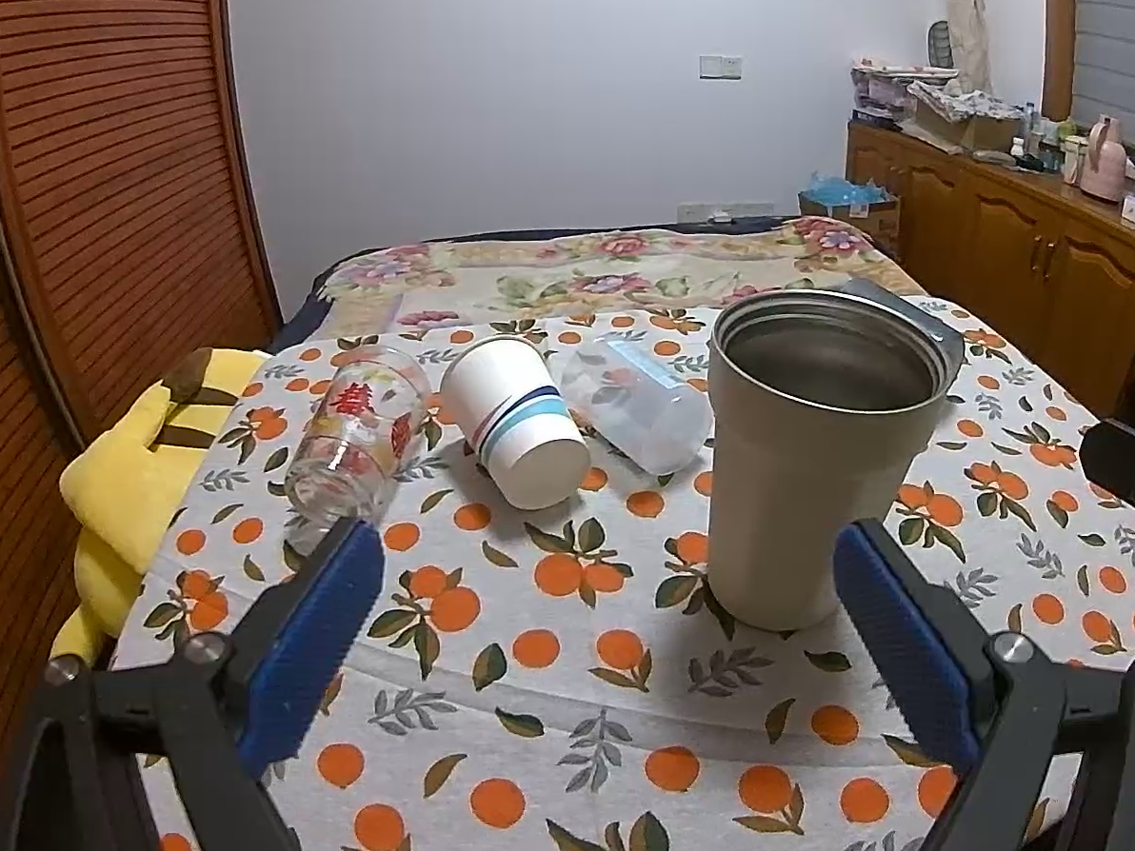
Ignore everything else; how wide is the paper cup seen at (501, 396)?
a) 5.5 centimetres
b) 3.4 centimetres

a

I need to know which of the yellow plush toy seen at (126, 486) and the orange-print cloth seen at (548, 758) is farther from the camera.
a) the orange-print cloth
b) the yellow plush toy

b

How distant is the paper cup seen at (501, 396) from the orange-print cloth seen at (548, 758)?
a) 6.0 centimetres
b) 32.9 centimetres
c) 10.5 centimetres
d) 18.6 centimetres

d

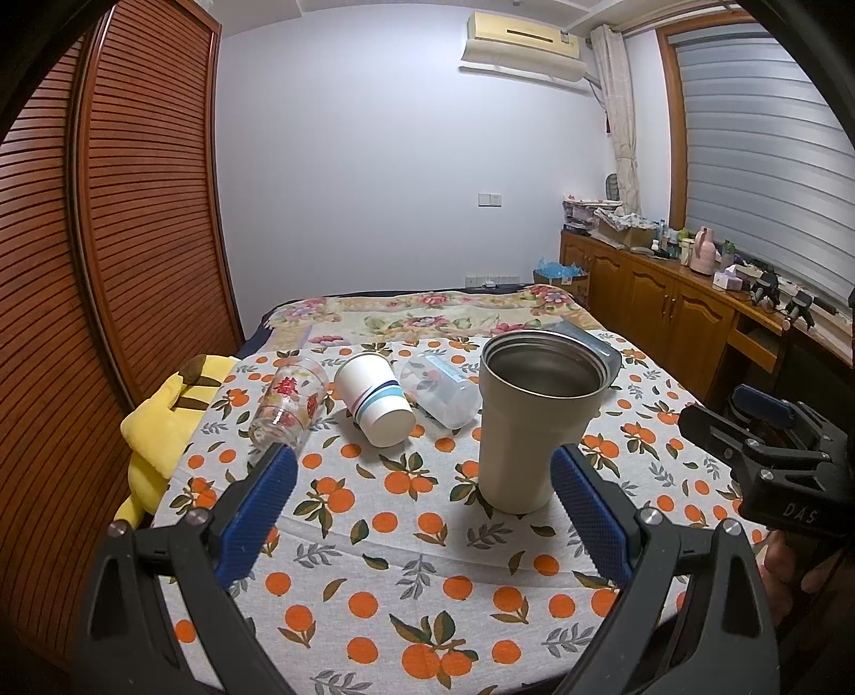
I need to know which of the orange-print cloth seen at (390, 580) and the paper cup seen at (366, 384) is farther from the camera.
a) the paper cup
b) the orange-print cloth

a

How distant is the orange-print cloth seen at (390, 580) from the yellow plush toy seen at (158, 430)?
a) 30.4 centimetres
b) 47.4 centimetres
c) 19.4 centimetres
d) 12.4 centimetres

b

